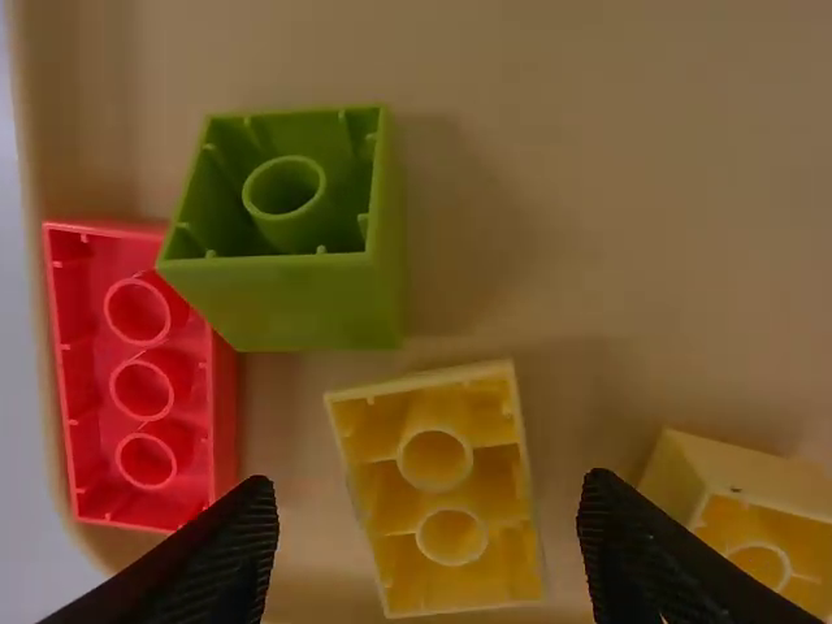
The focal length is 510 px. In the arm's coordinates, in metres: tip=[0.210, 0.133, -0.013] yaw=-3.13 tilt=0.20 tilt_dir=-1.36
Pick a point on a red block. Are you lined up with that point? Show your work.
Red block: at (146, 371)
Going straight down, the gripper lands at: (429, 501)
Error right in the picture ≈ -0.061 m
Error up in the picture ≈ 0.020 m
Picture right, in the arm's axes = (cos(yaw), sin(yaw)) = (cos(-3.13), sin(-3.13)) = (-1.000, -0.012)
Picture up, in the arm's axes = (-sin(yaw), cos(yaw)) = (0.012, -1.000)
Move = error right * picture right + error up * picture up = -0.061 * (-1.000, -0.012) + 0.020 * (0.012, -1.000) = (0.061, -0.019) m
Target = tip + move = (0.210, 0.133) + (0.061, -0.019) = (0.271, 0.114) m
Distance to move = sqrt(0.061^2 + (-0.019)^2) = 0.064 m
Lined up (within 0.02 m)? 0.064 >= 0.02, so no
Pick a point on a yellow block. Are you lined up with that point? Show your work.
Yellow block: at (432, 442)
Going straight down, the gripper lands at: (429, 501)
Error right in the picture ≈ 0.000 m
Error up in the picture ≈ 0.011 m
Picture right, in the arm's axes = (cos(yaw), sin(yaw)) = (cos(-3.13), sin(-3.13)) = (-1.000, -0.012)
Picture up, in the arm's axes = (-sin(yaw), cos(yaw)) = (0.012, -1.000)
Move = error right * picture right + error up * picture up = 0.000 * (-1.000, -0.012) + 0.011 * (0.012, -1.000) = (0.000, -0.011) m
Target = tip + move = (0.210, 0.133) + (0.000, -0.011) = (0.210, 0.122) m
Distance to move = sqrt(0.000^2 + (-0.011)^2) = 0.011 m
Lined up (within 0.02 m)? 0.011 < 0.02, so yes
